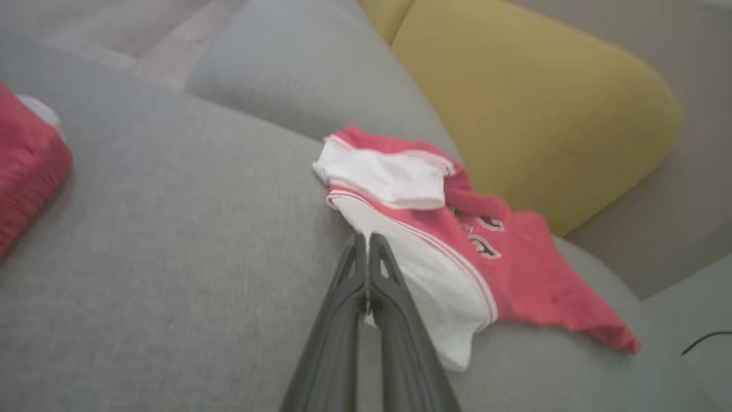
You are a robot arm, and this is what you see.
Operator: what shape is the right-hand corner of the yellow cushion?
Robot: It's rounded.
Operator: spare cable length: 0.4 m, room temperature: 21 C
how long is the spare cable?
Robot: The spare cable is 0.4 m long.
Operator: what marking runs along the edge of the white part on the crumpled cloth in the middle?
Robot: Thin red and white stripes run along it.
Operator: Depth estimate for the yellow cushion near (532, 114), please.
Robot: Approximately 57 centimetres.
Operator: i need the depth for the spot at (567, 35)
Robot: Approximately 57 centimetres.
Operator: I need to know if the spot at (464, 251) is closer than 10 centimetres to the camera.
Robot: No.
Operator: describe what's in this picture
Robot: A gripper reaches toward a crumpled red and white piece of clothing on a grey sofa, with grey and yellow cushions behind and another red item at the left edge.
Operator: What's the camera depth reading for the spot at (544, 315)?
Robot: Approximately 25 centimetres.
